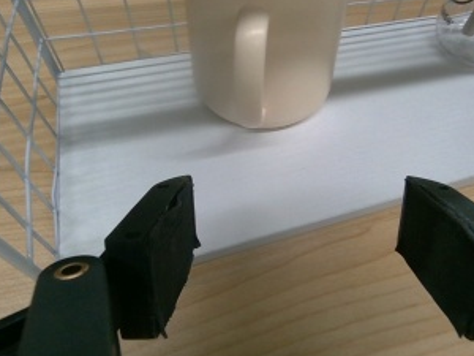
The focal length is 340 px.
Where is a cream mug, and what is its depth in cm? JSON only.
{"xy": [264, 34], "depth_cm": 12.6}
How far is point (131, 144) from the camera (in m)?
0.190
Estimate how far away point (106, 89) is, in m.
0.215
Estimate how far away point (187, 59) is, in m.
0.236
